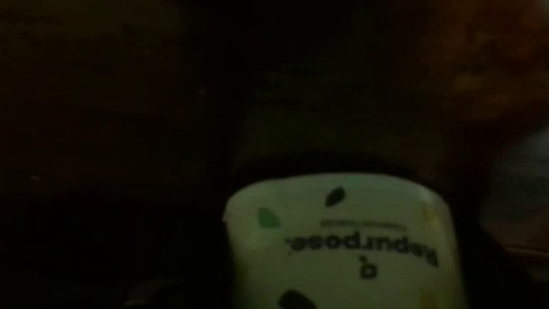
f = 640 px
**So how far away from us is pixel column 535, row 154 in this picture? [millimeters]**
Close to 146 mm.

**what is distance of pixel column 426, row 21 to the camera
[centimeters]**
Estimated at 10.8 cm.

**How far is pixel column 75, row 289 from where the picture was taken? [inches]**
Around 11.1 in.

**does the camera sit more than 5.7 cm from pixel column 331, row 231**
yes

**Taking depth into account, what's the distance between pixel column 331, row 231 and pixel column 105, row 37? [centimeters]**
Around 6.1 cm, point to point.

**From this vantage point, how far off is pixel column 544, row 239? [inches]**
Around 7.4 in.

